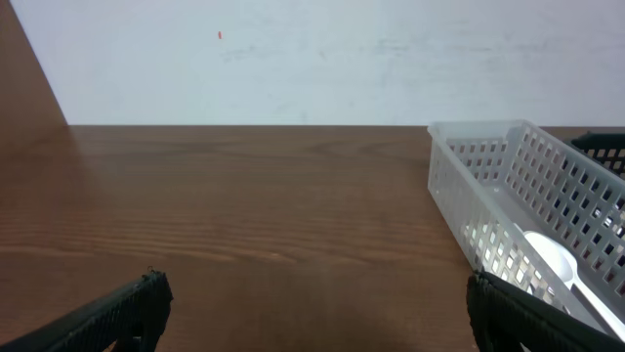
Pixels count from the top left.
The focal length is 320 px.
**The black basket located at (600, 146) vs. the white spoon located at (552, 250) — which is nearer the gripper? Reply in plain English.**
It's the white spoon.

**By how much should the gripper move forward to bring its tips level with the white basket located at (511, 177)? Reply in plain English.**
Roughly 29.5 cm.

**The gripper needs to line up with the white basket located at (511, 177); what side-to-side move does that take? Reply in plain English.**
Roughly 25.4 cm right for the white basket located at (511, 177).

